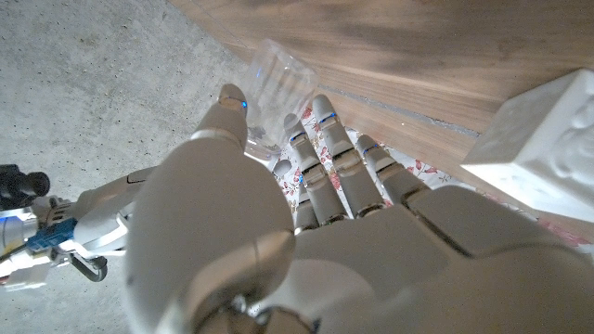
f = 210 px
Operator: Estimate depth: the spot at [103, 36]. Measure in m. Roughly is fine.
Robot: 0.51 metres
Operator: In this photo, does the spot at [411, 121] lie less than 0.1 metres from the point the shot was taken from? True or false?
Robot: false
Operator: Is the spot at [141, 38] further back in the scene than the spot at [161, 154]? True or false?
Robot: false
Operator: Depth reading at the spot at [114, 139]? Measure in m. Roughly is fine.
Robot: 0.61 metres
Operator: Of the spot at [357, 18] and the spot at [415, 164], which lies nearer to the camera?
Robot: the spot at [357, 18]
